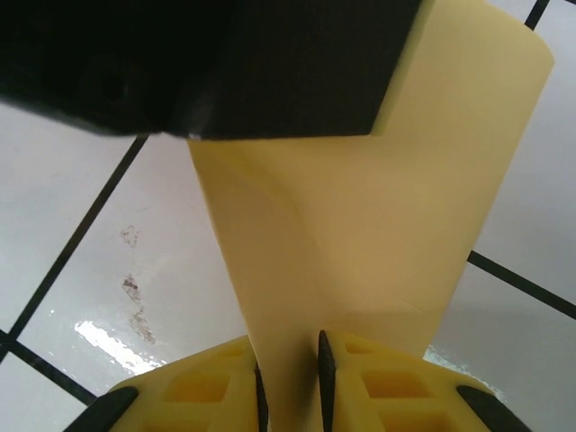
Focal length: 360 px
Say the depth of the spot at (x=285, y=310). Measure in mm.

91

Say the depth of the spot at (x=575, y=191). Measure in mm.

114

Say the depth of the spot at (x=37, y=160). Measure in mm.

128

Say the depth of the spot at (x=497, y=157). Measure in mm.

108

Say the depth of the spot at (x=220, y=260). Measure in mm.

118

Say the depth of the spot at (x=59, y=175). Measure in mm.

126

